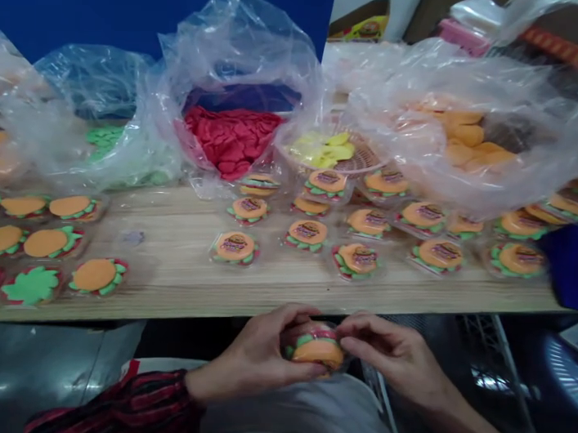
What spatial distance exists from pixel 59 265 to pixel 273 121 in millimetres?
544

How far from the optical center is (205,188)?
46.7cm

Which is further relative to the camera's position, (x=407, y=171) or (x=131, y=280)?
(x=407, y=171)

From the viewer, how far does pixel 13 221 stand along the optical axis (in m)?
0.38

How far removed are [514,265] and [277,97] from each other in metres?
0.56

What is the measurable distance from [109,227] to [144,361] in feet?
0.97

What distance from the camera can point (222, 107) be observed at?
0.56m

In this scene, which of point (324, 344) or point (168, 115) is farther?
point (168, 115)

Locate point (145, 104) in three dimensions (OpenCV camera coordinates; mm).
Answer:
(-232, -238, 392)

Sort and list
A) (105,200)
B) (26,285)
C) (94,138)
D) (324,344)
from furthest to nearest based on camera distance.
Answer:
1. (94,138)
2. (105,200)
3. (26,285)
4. (324,344)

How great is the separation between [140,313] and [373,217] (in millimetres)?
394

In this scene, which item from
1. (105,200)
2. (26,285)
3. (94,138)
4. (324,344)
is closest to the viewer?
(324,344)

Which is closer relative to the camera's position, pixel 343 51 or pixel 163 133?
pixel 163 133

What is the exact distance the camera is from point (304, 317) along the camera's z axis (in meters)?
0.29

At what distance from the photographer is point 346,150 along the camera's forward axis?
22.45 inches

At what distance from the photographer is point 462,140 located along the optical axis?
558 mm

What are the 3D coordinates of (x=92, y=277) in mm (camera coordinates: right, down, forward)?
(-273, 112, 323)

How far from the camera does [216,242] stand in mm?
376

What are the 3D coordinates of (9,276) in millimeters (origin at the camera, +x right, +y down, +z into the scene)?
(-412, 118, 329)

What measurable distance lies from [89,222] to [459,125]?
29.36 inches

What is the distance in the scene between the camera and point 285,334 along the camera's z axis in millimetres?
274

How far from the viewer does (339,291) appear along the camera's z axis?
1.263 feet

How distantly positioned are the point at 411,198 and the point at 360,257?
177mm
